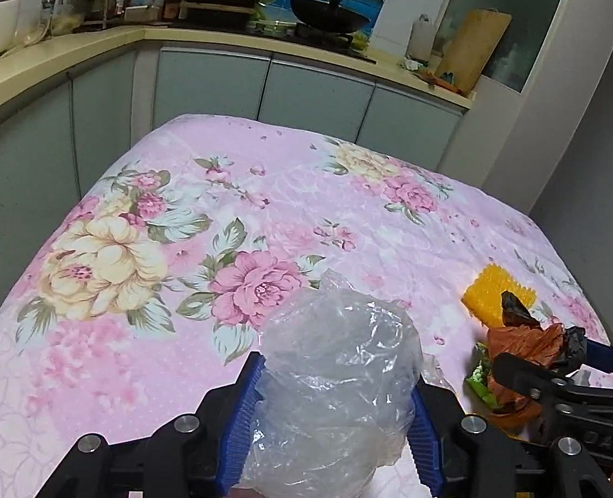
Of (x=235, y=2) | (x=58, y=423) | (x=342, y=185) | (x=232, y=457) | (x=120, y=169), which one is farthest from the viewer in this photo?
(x=235, y=2)

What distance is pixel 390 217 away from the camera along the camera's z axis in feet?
1.24

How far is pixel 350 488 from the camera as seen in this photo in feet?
0.30

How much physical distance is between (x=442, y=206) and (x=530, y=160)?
86.4cm

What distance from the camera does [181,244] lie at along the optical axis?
26.0cm

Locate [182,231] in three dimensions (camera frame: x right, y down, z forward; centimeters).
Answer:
(-10.4, -1.6, 27.0)

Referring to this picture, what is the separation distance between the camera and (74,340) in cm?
17.1

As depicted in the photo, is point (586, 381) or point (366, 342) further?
point (586, 381)

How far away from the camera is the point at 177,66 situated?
0.92m

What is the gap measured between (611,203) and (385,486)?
242.5 cm

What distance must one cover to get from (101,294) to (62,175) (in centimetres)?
57.2

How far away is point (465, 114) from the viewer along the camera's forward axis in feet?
3.74

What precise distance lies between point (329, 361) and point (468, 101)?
1.32 meters

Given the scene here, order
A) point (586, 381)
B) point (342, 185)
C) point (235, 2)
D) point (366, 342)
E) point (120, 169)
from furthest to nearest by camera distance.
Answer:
point (235, 2) > point (342, 185) > point (120, 169) > point (586, 381) > point (366, 342)

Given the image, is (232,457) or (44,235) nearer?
(232,457)

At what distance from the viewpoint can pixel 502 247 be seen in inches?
15.99

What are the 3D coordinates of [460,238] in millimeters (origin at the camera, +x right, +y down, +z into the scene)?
(190, -16, 389)

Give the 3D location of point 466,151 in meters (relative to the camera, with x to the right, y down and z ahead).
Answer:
(0.595, -0.382, 1.138)

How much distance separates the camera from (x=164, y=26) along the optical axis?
2.925 feet

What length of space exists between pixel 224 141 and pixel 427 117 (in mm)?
1002

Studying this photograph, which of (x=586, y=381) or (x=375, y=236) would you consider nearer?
(x=586, y=381)

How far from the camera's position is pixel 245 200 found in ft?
1.05

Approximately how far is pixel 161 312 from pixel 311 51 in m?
1.02
